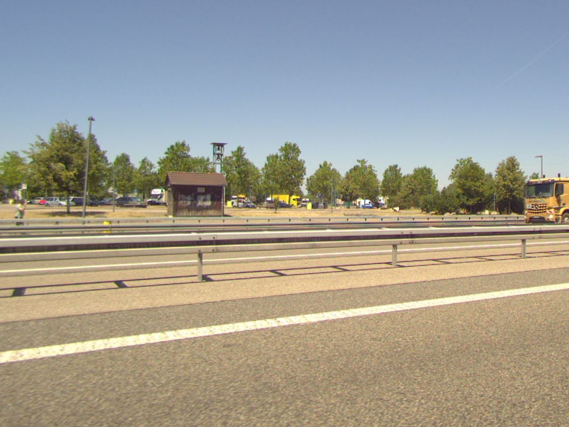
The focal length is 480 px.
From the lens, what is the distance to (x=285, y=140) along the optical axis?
74.0 metres

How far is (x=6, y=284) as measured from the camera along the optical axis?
802cm

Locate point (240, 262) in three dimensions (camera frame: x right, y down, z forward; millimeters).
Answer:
(-896, 999, 10493)

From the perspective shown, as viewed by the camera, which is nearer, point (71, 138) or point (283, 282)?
point (283, 282)

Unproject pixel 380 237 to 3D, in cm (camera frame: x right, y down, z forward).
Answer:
(190, 45, 929)

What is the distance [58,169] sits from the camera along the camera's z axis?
1532 inches

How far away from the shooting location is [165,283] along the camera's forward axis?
7908 mm

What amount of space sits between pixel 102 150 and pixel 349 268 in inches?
2363

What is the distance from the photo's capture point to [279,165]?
2884 inches

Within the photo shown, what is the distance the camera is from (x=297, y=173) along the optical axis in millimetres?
74507

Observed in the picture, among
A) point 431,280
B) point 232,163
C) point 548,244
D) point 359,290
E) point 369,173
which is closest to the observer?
point 359,290

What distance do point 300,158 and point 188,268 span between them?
2525 inches

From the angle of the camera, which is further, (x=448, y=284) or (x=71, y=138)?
(x=71, y=138)

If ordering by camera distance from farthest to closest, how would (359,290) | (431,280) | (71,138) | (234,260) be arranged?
1. (71,138)
2. (234,260)
3. (431,280)
4. (359,290)

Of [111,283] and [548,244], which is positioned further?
[548,244]

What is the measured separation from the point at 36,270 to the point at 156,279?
3071mm

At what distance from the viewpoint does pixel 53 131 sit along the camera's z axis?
40.8 m

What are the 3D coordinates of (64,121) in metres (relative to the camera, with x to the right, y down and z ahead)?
(-17.54, -7.17, 40.90)

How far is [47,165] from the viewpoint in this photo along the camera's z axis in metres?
40.7

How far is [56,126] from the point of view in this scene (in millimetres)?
40249

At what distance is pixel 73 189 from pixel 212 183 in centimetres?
1066

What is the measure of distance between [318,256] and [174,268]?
3.28 m

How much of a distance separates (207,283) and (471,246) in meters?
8.69
